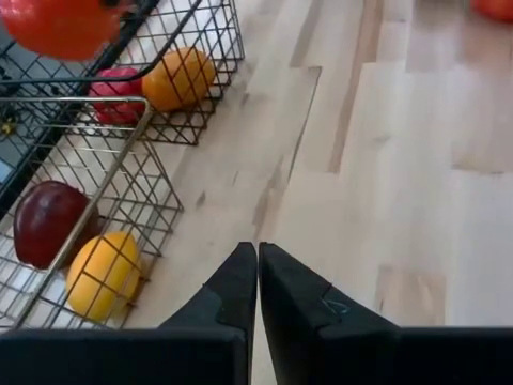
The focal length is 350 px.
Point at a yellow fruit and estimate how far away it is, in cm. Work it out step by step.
Position in the image: (102, 265)
Edges: (84, 315), (125, 233)
Size in pixels = √((125 - 84)² + (315 - 233)²) = 92 px
Actual size ≈ 7.3 cm
Distance from the camera = focal length × actual size / size in pixels = 350 × 7.3 / 92 = 27.8 cm
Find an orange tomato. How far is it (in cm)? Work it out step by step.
Position in the image: (62, 28)
Edges: (8, 30), (119, 30)
Size in pixels = 119 - 8 = 111 px
Actual size ≈ 6.4 cm
Distance from the camera = focal length × actual size / size in pixels = 350 × 6.4 / 111 = 20.2 cm
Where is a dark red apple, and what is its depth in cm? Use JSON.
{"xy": [52, 204], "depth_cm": 32.5}
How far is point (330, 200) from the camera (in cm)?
30.2
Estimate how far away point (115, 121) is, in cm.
44.8
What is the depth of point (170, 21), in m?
0.60
